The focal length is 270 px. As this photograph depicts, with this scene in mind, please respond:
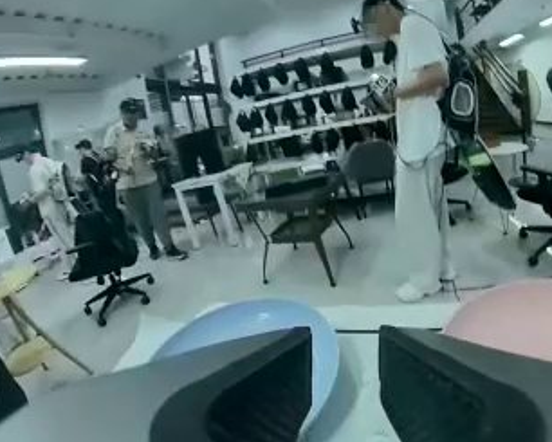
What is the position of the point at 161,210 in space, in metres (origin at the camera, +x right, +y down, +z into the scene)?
(-1.263, -0.104, 3.017)

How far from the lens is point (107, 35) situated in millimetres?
2991

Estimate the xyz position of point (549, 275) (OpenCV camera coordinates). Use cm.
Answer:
(161.5, 38.8, 113.2)

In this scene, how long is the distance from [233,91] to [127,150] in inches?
54.56

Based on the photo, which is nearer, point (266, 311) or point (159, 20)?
point (266, 311)

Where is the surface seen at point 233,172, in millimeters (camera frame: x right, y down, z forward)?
(-462, -515, 2939)

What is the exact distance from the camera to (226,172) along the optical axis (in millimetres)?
2911

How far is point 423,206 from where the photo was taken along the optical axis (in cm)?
128.1

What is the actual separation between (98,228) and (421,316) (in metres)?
2.313

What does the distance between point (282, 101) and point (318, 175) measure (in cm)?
165.1

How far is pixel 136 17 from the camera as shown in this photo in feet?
9.399

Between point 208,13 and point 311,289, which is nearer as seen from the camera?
point 311,289

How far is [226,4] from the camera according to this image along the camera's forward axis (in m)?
2.998

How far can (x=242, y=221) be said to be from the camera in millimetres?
3600

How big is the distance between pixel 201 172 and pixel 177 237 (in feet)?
3.896

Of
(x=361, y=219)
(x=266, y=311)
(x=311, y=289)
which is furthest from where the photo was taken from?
(x=361, y=219)

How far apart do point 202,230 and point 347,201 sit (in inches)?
76.74

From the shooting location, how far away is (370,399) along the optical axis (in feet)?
0.849

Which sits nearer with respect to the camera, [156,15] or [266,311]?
[266,311]

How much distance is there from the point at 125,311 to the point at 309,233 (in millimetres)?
1665

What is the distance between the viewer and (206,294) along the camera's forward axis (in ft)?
7.119

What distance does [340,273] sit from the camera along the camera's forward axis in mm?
1976

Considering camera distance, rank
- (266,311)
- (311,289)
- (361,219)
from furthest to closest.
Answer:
(361,219), (311,289), (266,311)
